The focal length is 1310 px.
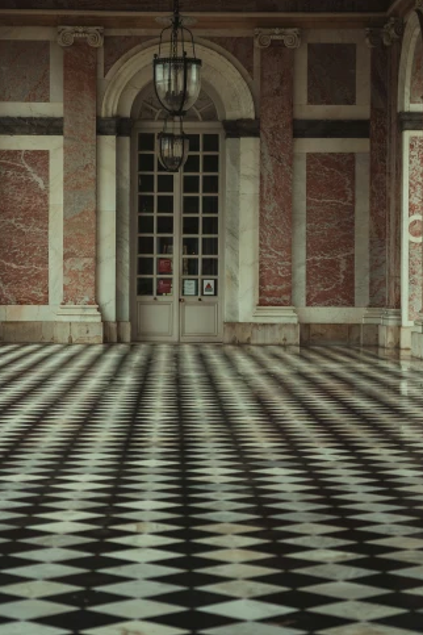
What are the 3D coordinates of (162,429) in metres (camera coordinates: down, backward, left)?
(0.89, -10.44, 0.39)

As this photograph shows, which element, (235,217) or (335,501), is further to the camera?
(235,217)

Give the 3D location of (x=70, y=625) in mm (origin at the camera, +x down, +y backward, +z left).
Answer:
(1049, -4498, 482)

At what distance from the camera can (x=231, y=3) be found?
22729 millimetres

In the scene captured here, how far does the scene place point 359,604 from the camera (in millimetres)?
4867

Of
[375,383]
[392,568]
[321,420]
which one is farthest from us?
[375,383]

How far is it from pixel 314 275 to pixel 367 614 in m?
18.7

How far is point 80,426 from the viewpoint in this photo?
34.5 feet

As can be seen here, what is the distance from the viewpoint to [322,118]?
23.2 metres

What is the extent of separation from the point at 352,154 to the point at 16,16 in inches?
253

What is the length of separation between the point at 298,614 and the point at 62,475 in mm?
3515

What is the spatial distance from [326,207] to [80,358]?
6223 mm

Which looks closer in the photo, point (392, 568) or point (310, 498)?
point (392, 568)

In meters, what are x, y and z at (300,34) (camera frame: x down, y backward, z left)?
(-5.01, -23.05, -1.57)

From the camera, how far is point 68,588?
504 cm

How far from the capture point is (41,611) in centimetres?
467

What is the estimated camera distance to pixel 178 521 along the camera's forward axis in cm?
649

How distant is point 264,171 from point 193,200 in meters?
1.47

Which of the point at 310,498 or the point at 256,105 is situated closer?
the point at 310,498

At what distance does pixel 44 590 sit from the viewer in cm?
499

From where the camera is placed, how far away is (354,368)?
57.1 ft

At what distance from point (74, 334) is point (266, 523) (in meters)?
16.6

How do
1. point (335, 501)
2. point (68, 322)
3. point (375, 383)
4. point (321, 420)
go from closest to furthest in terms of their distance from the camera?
point (335, 501)
point (321, 420)
point (375, 383)
point (68, 322)
